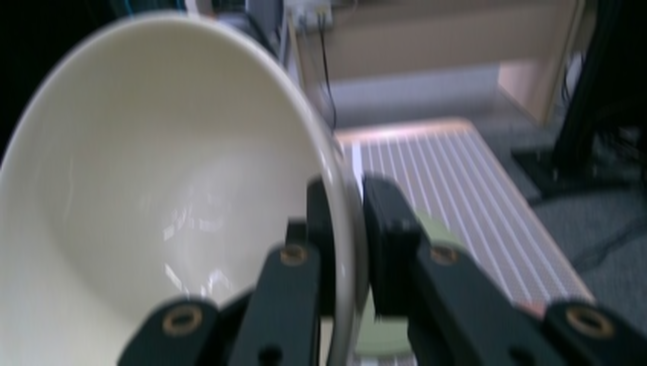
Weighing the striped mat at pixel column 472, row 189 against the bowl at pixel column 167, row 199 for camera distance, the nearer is the bowl.
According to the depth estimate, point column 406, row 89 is 224.9 cm from the camera.
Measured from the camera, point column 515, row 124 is 168.7 cm away.
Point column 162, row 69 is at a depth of 13.9 cm.
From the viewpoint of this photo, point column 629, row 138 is 123.2 cm away.
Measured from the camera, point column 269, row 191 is 16.8 cm away.
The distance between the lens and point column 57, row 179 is 16.1 cm.
